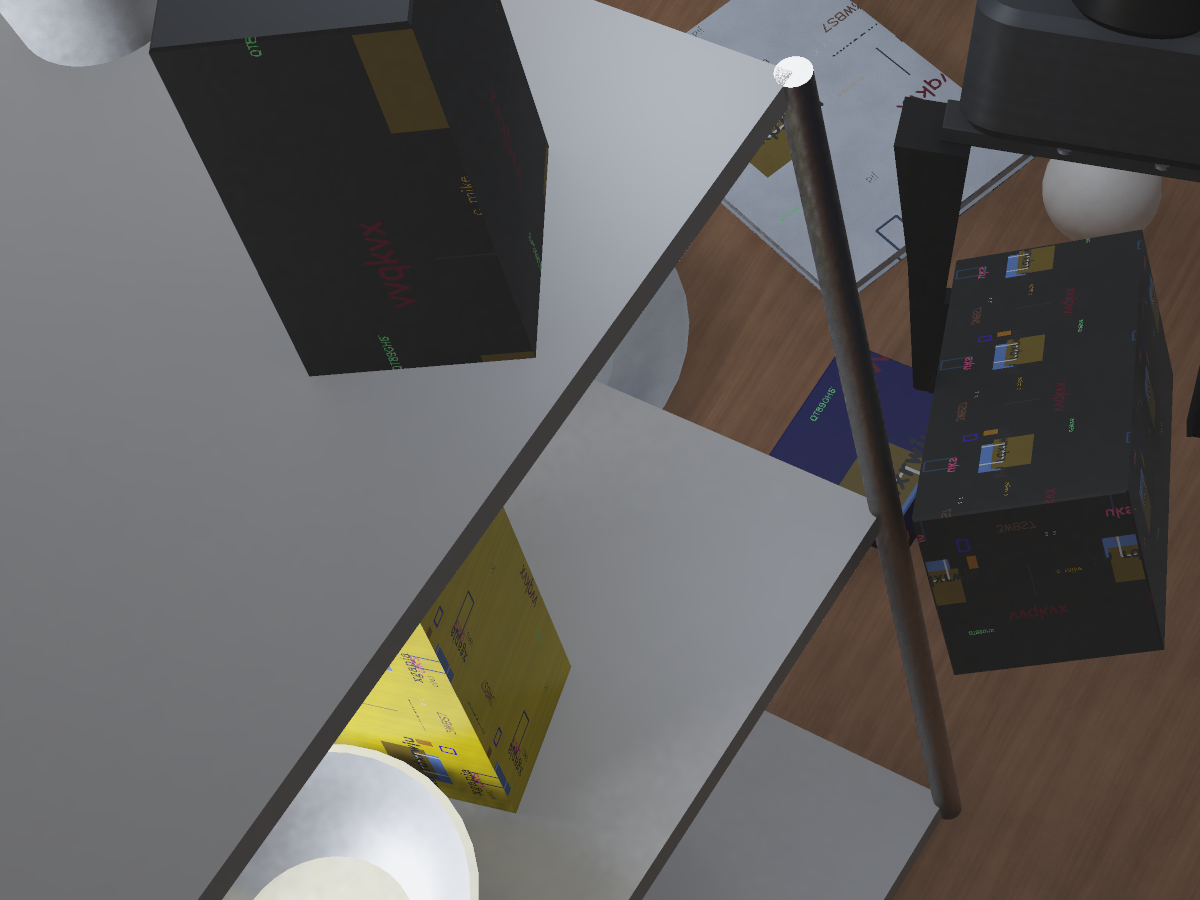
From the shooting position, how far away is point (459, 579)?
0.882 meters

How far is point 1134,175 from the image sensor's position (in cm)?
131.6

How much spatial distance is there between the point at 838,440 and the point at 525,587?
0.382 metres

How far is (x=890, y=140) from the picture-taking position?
140.8 centimetres

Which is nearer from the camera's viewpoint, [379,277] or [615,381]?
[379,277]

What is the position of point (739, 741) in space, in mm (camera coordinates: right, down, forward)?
(49, 102, 974)

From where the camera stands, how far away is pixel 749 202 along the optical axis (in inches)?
55.29

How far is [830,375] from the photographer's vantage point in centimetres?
131.3

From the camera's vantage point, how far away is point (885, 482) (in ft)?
3.233

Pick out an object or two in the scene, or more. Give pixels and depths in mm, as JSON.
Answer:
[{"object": "box", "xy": [1049, 458], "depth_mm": 976}]

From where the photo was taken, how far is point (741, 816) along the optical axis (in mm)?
1218

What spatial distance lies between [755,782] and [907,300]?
0.272m

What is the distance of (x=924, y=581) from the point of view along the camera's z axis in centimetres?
127.6

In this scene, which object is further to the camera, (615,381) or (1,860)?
(615,381)

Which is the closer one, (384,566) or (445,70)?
(445,70)

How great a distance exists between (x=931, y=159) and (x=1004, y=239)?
0.403 metres

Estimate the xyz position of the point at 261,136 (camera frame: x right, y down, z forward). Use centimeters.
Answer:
(-8.4, -7.8, 69.6)

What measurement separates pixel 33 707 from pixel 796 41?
808 mm
